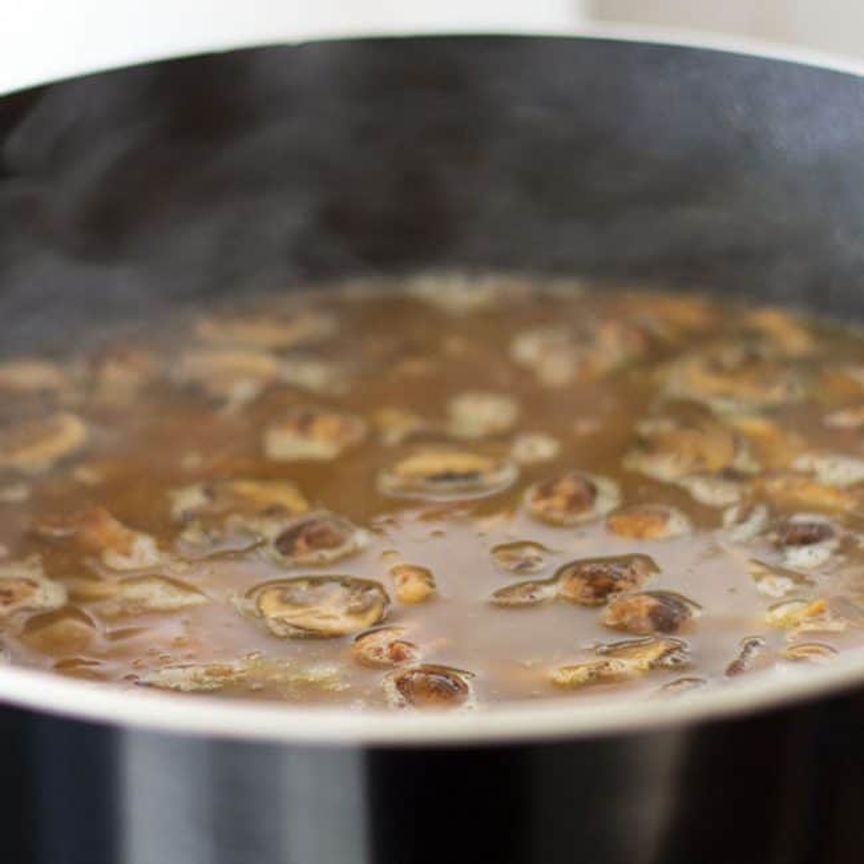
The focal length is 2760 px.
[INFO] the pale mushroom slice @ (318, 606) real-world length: 0.035 metres
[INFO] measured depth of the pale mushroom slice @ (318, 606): 0.653 metres
